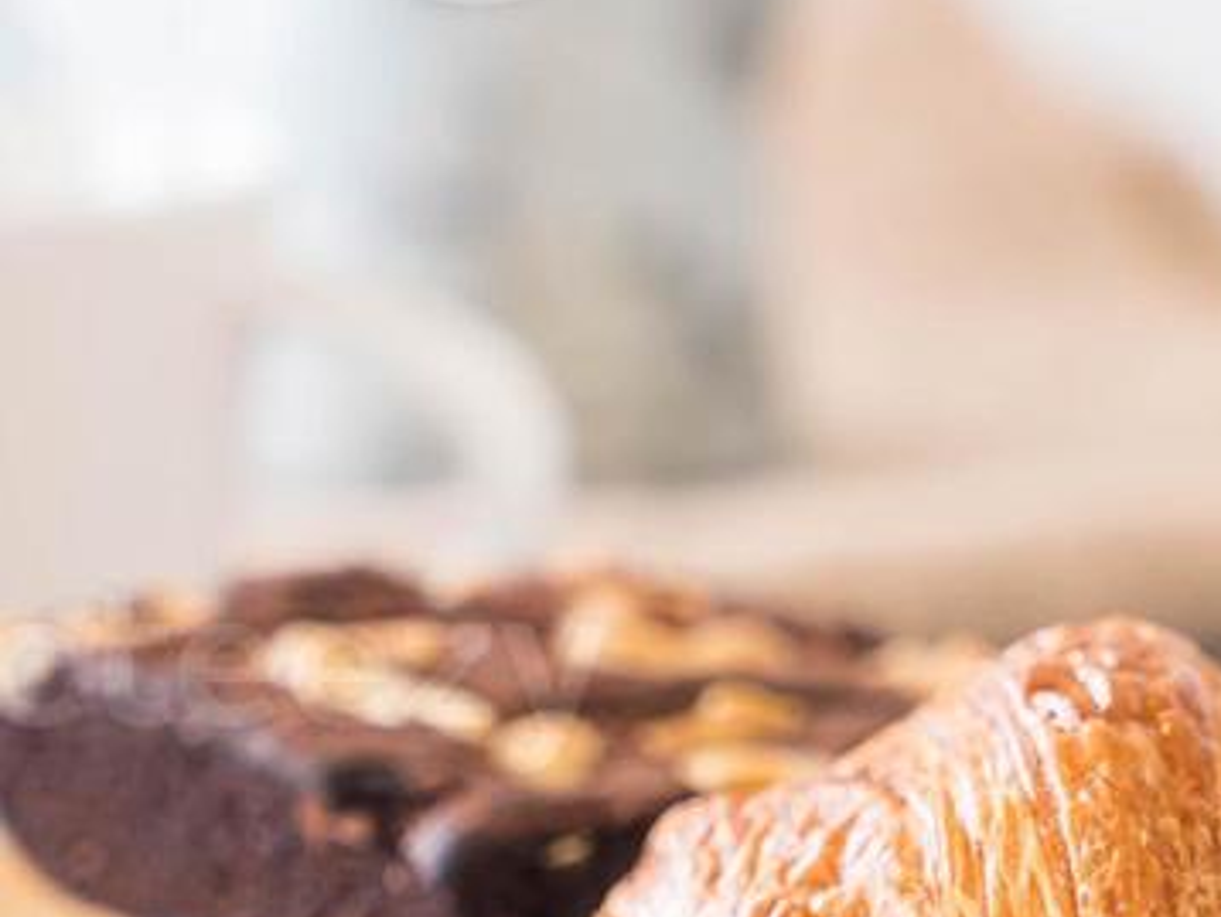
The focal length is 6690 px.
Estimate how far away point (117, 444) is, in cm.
72.3
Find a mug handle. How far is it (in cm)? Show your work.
Pixel: (451, 390)
Edge pixels: (274, 267), (564, 499)
Span in the image = √((564 − 274)² + (499 − 267)²) = 371 px
Real span ≈ 4.2 cm
Distance = focal length × real span ÷ span in the image = 6690 × 4.2 ÷ 371 = 75.7 cm
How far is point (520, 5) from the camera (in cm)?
82.7
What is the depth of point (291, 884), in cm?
57.8
